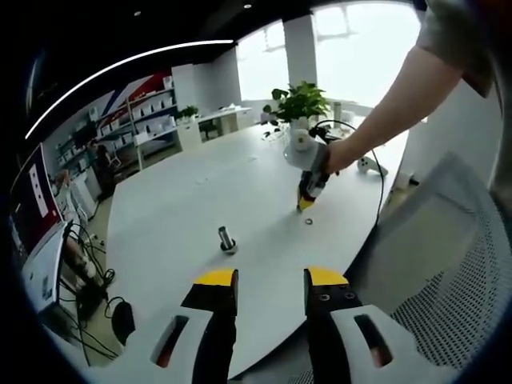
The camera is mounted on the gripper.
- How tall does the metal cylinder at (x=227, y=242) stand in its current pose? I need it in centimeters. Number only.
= 6.5
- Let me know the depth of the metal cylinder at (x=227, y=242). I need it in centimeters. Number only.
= 33.1
